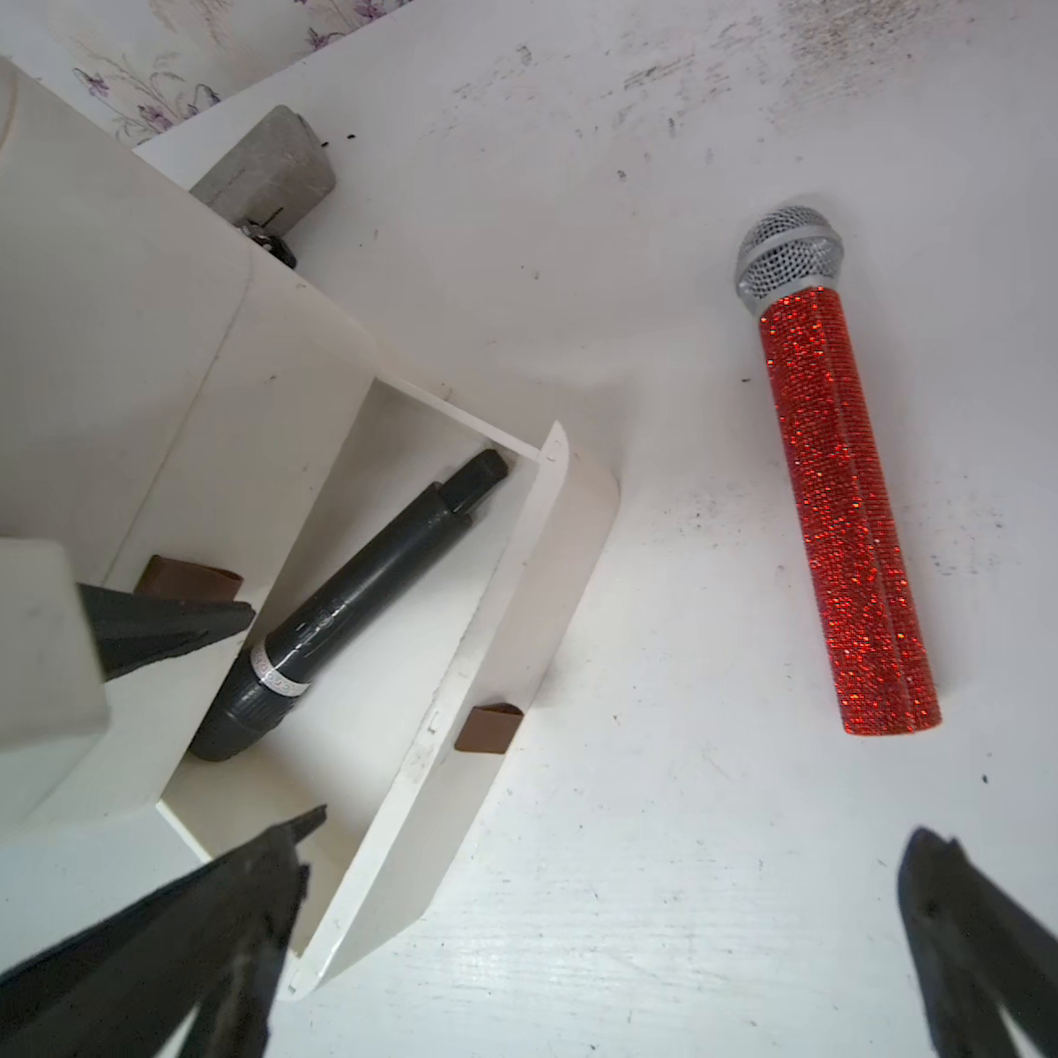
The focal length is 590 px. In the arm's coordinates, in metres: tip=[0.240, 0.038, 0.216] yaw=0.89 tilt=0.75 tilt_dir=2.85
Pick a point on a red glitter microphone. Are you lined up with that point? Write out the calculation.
Red glitter microphone: pixel (845, 512)
Where the gripper would land if lowered straight down: (734, 735)
Error right in the picture ≈ 0.054 m
Error up in the picture ≈ 0.092 m
Picture right, in the arm's axes = (cos(yaw), sin(yaw)) = (cos(0.89), sin(0.89)) = (0.629, 0.777)
Picture up, in the arm's axes = (-sin(yaw), cos(yaw)) = (-0.777, 0.629)
Move = error right · picture right + error up · picture up = 0.054 · (0.629, 0.777) + 0.092 · (-0.777, 0.629) = (-0.038, 0.100) m
Target = tip + move = (0.240, 0.038) + (-0.038, 0.100) = (0.202, 0.138) m
Length of the move = √((-0.038)² + 0.100²) = 0.107 m
Lined up (within 0.02 m)? 0.107 ≥ 0.02, so no
